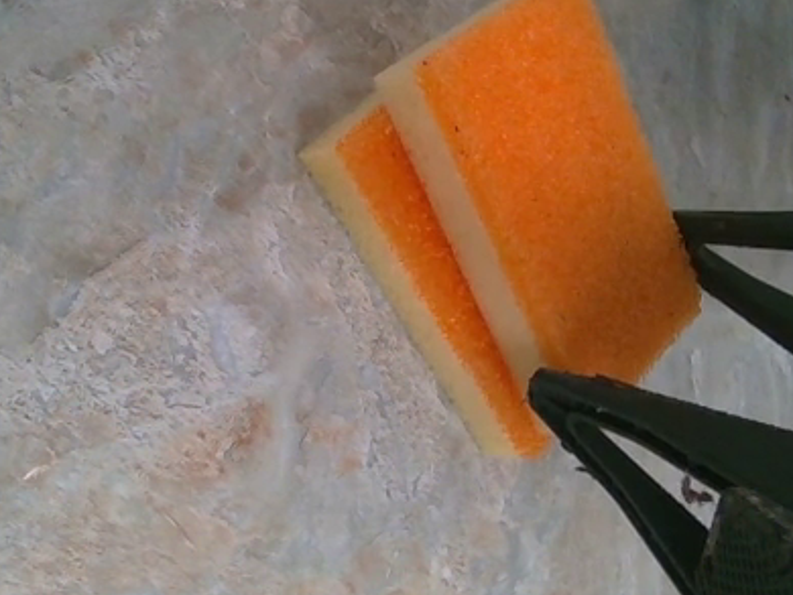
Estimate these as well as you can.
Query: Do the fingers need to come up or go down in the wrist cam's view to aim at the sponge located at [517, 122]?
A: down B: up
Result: B
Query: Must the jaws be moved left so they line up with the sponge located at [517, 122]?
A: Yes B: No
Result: B
